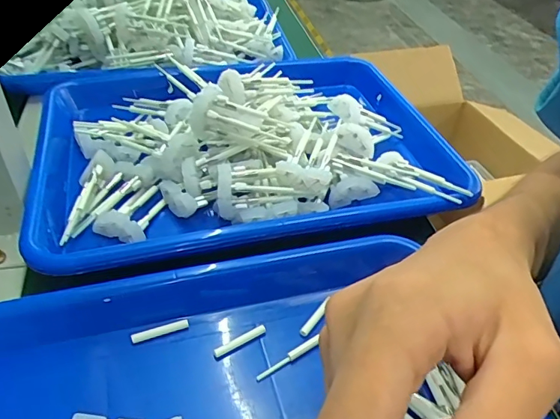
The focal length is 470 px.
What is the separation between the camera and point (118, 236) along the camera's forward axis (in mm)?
331

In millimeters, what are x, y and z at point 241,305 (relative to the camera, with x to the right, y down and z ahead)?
(-24, 61, 301)

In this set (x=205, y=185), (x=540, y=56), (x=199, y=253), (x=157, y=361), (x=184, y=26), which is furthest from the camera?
(x=540, y=56)

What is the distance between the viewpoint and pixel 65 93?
17.21 inches

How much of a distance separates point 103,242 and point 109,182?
0.051 metres

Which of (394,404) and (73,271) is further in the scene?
(73,271)

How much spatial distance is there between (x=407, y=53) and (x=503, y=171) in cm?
45.6

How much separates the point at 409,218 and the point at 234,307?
144mm

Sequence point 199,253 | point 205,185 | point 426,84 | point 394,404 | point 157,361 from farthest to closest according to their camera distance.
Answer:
point 426,84 > point 205,185 > point 199,253 > point 157,361 > point 394,404

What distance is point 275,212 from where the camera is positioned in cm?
33.0

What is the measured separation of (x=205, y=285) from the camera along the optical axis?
29.1cm

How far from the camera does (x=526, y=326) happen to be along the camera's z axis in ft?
0.498

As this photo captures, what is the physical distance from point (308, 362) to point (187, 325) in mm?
77

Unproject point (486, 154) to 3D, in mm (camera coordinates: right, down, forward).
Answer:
(623, -166, 1430)

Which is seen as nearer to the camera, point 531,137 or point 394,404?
point 394,404

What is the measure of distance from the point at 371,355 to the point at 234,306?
0.569ft

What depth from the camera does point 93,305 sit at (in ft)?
0.891

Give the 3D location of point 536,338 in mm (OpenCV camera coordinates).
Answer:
(81, 41, 149)

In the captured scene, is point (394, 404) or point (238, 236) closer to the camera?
point (394, 404)

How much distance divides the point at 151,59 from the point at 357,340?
41.8 centimetres

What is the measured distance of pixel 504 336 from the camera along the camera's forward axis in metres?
0.150

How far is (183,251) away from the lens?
310 mm

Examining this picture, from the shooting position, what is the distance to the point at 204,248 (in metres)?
0.314
